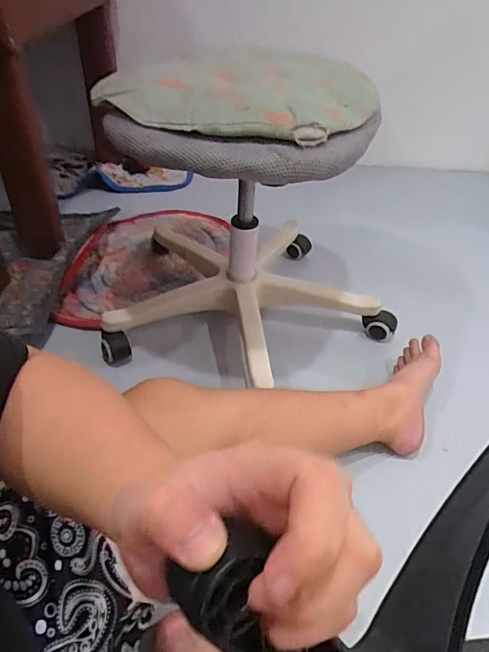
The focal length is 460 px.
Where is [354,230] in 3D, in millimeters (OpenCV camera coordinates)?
(296, -257, 1232)

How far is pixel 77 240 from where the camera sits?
1.052m

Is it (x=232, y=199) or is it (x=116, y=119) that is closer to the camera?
(x=116, y=119)

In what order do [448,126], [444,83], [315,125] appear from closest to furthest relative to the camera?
[315,125], [444,83], [448,126]

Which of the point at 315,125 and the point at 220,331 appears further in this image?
the point at 220,331

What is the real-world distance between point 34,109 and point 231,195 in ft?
1.819

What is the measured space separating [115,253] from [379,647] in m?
0.905

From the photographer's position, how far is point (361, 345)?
2.898 feet

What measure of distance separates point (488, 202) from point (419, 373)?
677mm

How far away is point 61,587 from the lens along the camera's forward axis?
0.398 meters

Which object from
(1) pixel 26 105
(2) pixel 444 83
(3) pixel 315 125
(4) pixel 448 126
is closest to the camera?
(3) pixel 315 125

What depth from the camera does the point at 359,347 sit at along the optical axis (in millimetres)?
884

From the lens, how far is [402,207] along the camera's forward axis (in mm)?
1201

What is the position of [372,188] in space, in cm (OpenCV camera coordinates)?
(34.4, -37.0, 123.2)

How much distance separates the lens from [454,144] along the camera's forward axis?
1274 mm

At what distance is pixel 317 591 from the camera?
0.140 meters

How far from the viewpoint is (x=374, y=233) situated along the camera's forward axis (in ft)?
4.003

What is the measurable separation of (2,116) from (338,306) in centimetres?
74.5

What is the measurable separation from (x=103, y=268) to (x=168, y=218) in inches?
10.11

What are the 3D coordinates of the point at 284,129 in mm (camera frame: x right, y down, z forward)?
(44, -217, 506)

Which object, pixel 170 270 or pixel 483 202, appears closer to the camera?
pixel 170 270

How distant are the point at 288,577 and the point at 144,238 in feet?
3.461

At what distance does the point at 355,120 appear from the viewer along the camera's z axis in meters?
0.620
